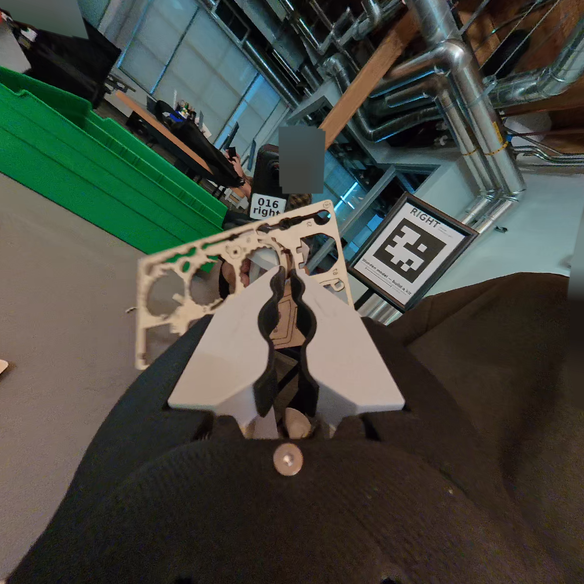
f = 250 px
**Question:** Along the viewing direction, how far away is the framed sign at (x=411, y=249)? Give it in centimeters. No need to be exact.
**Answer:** 76

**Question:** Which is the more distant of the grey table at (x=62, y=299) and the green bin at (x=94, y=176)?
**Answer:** green bin

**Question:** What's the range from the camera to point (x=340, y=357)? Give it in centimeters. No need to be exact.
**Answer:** 8

